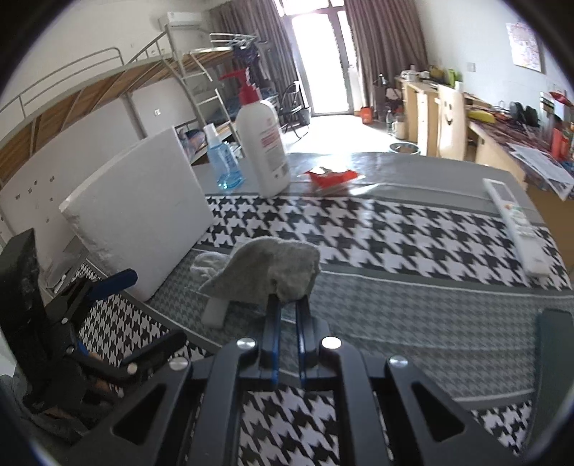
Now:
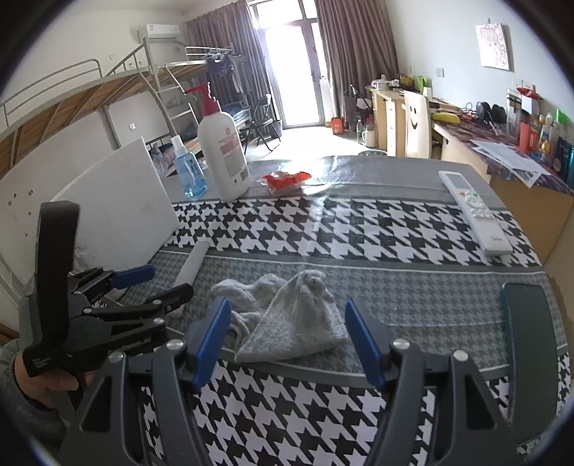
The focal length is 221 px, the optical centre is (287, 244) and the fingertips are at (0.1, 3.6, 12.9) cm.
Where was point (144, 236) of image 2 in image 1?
[178, 234]
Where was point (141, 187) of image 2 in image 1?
[174, 181]
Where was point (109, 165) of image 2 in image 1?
[138, 156]
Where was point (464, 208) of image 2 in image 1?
[509, 223]
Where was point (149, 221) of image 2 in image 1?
[183, 218]
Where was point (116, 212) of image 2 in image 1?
[146, 209]
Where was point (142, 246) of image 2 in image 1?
[176, 244]
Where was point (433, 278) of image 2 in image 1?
[481, 298]
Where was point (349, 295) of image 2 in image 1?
[403, 314]
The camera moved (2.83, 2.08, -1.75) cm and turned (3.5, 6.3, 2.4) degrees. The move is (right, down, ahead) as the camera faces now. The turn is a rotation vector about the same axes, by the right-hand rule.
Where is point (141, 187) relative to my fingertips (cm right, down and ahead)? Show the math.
Same point in image 1: (174, 181)
Lens distortion: too large to triangulate
Estimated depth ≈ 25.0 cm
Right of the camera ≈ -20.3 cm
Down from the camera ≈ -8.0 cm
From the fingertips = (right, down, depth) − fingertips = (-20.3, -8.0, 25.0) − (0.1, 3.6, 12.9) = (-20.4, -11.6, 12.1) cm
If I closed now, would that point be between the fingertips? no
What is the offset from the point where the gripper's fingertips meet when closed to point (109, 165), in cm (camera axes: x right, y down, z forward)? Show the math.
Same point in image 1: (138, 156)
Lens distortion: too large to triangulate
Estimated depth ≈ 19.4 cm
Right of the camera ≈ -22.3 cm
Down from the camera ≈ -9.9 cm
From the fingertips = (right, down, depth) − fingertips = (-22.3, -9.9, 19.4) − (0.1, 3.6, 12.9) = (-22.4, -13.5, 6.5) cm
If I closed now, would that point be between the fingertips? no
